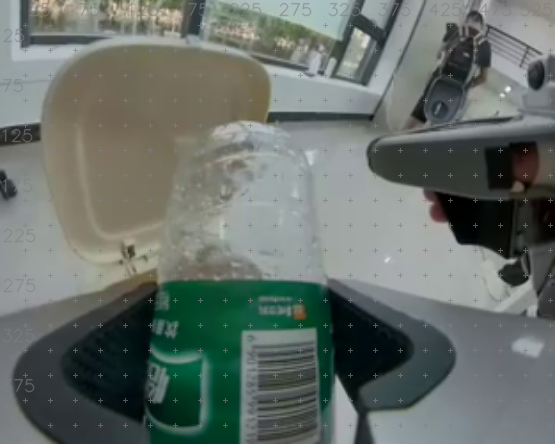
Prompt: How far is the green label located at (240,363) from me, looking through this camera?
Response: Around 0.06 m.

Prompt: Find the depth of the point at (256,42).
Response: Around 1.47 m.

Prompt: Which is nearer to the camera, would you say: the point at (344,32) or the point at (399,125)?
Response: The point at (344,32).

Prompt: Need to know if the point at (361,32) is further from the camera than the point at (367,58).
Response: Nope.

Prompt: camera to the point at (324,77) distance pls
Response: Around 2.12 m.

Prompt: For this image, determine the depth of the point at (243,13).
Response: Around 1.22 m.

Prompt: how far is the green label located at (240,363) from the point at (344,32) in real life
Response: Around 2.75 m.

